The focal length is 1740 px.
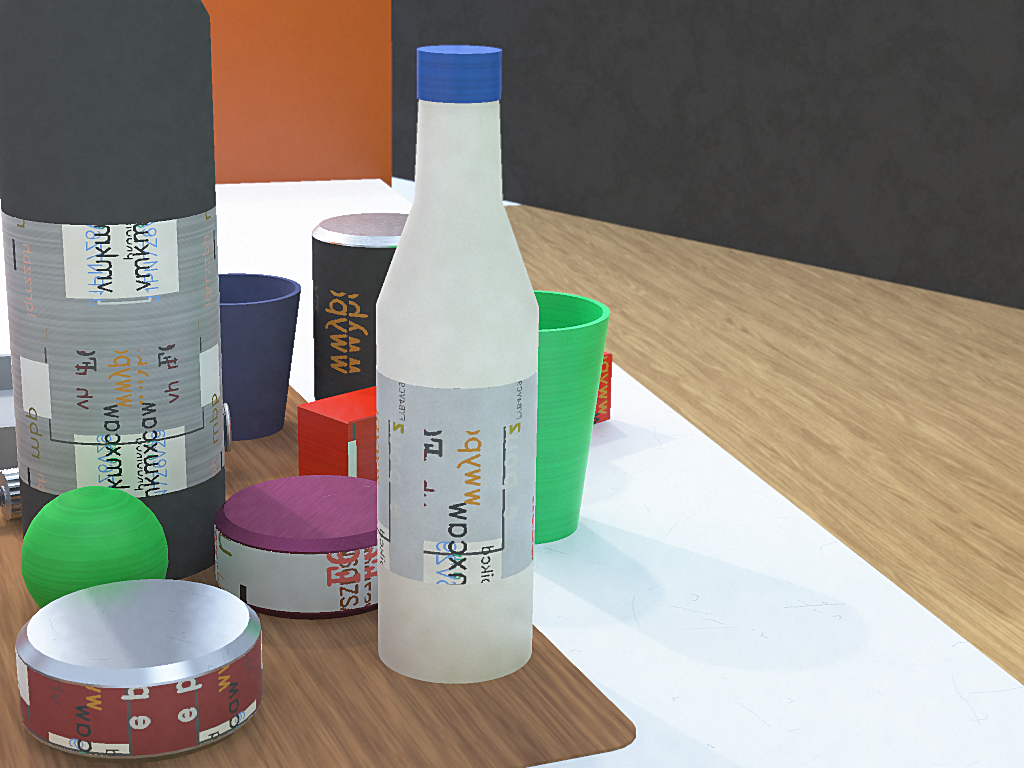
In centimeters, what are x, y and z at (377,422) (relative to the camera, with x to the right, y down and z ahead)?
(-5.0, 1.4, 64.7)

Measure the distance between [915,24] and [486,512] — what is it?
13.146ft

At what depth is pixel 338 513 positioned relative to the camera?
72.3 centimetres

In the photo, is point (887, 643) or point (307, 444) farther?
point (307, 444)

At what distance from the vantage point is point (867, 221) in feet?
15.109

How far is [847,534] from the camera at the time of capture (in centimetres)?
281.9

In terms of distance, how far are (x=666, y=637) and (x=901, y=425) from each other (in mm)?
2778

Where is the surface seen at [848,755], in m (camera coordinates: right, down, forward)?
(0.117, 0.129, 0.605)

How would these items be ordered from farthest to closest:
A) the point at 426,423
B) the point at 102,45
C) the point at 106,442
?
the point at 106,442, the point at 102,45, the point at 426,423

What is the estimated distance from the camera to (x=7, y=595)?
2.373 ft

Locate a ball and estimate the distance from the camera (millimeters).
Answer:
[91,543], 663 millimeters

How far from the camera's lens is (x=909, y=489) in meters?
3.031

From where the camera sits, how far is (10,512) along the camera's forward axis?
0.797 meters

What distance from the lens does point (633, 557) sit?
77.8 cm

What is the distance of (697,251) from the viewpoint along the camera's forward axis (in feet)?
16.163

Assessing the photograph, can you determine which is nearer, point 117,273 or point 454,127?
point 454,127

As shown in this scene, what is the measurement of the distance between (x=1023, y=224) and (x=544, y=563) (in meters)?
3.740

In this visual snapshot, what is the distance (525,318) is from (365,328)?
0.296m
